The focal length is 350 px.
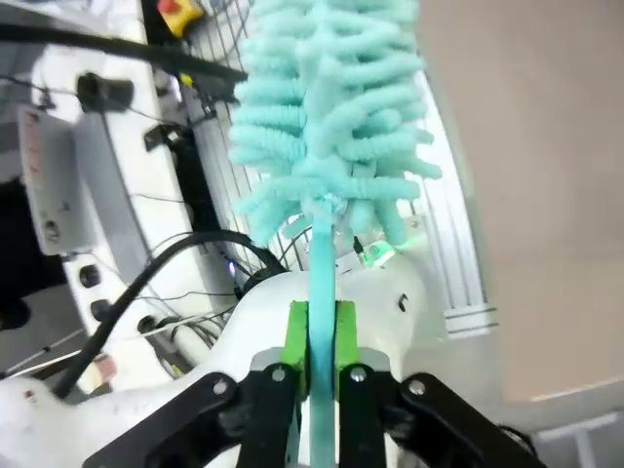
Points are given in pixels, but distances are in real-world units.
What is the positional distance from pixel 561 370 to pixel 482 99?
0.389m

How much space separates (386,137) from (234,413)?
97 millimetres

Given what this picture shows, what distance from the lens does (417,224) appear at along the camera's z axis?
575 millimetres

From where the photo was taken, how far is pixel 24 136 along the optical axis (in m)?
0.557

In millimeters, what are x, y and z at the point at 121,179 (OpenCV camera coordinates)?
(-427, -134, 704)

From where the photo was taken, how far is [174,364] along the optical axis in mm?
710

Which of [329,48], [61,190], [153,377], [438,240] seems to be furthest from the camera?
[153,377]

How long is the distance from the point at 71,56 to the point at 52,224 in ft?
1.614

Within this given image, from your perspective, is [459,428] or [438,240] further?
[438,240]

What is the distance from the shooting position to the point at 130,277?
0.746m

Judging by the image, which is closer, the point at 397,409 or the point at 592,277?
the point at 397,409

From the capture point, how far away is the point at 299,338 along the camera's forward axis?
11.9cm

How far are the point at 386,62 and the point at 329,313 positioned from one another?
9.0cm

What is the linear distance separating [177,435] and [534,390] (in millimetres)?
523

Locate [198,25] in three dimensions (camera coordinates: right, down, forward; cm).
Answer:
(-25.6, -48.2, 66.4)

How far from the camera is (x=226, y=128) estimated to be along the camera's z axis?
693 mm

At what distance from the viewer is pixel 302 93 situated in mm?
108

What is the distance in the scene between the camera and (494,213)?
15.79 inches

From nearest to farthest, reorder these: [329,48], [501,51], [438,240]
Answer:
[329,48] → [501,51] → [438,240]

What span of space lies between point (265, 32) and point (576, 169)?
0.416 meters

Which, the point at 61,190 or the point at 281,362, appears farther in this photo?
the point at 61,190

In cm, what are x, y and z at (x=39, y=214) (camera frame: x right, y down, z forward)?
(-57.2, -5.2, 58.3)

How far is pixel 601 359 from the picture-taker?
0.361 metres
